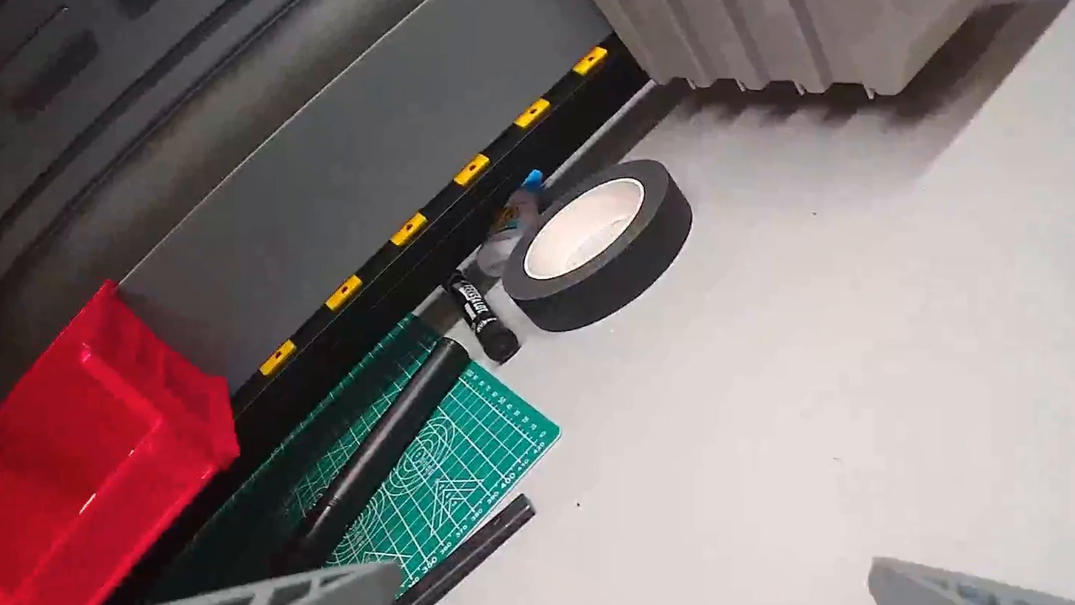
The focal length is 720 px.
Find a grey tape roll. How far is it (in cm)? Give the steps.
Pixel: (608, 238)
Edge pixels: (518, 306), (676, 185)
Size in pixels = sqrt((676 - 518)^2 + (306 - 185)^2) = 199 px
True size: about 10.4 cm
Distance from the camera = focal length * true size / size in pixels = 720 * 10.4 / 199 = 37.6 cm
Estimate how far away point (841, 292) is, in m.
0.28
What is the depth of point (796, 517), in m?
0.23
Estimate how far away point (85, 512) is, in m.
0.24
